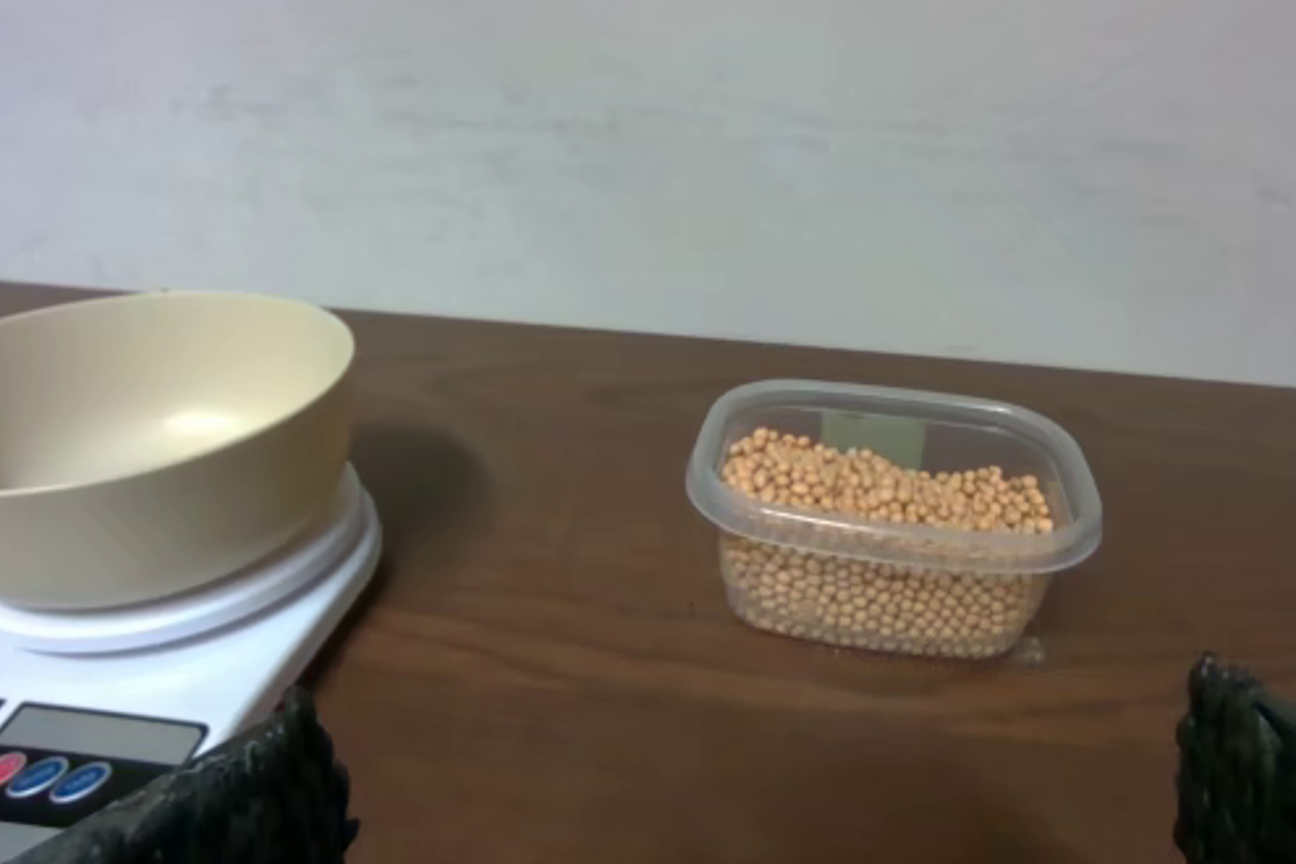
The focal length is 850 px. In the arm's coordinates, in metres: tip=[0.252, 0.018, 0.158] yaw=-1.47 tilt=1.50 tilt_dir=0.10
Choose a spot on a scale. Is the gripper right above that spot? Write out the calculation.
Scale: at (69, 702)
Going straight down, the gripper lands: below the picture
Gap right in the picture ≈ -0.217 m
Gap up in the picture ≈ 0.140 m
Picture right, in the arm's axes = (cos(yaw), sin(yaw)) = (cos(-1.47), sin(-1.47)) = (0.101, -0.995)
Picture up, in the arm's axes = (-sin(yaw), cos(yaw)) = (0.995, 0.101)
Move = gap right × picture right + gap up × picture up = -0.217 × (0.101, -0.995) + 0.140 × (0.995, 0.101) = (0.117, 0.230) m
Target = tip + move = (0.252, 0.018) + (0.117, 0.230) = (0.369, 0.248) m
Length of the move = √(0.117² + 0.230²) = 0.258 m
Lined up (within 0.02 m)? 0.258 ≥ 0.02, so no
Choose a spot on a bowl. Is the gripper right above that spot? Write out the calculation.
Bowl: at (132, 420)
Going straight down, the gripper lands: below the picture
Gap right in the picture ≈ -0.266 m
Gap up in the picture ≈ 0.268 m
Picture right, in the arm's axes = (cos(yaw), sin(yaw)) = (cos(-1.47), sin(-1.47)) = (0.101, -0.995)
Picture up, in the arm's axes = (-sin(yaw), cos(yaw)) = (0.995, 0.101)
Move = gap right × picture right + gap up × picture up = -0.266 × (0.101, -0.995) + 0.268 × (0.995, 0.101) = (0.240, 0.292) m
Target = tip + move = (0.252, 0.018) + (0.240, 0.292) = (0.492, 0.310) m
Length of the move = √(0.240² + 0.292²) = 0.378 m
Lined up (within 0.02 m)? 0.378 ≥ 0.02, so no
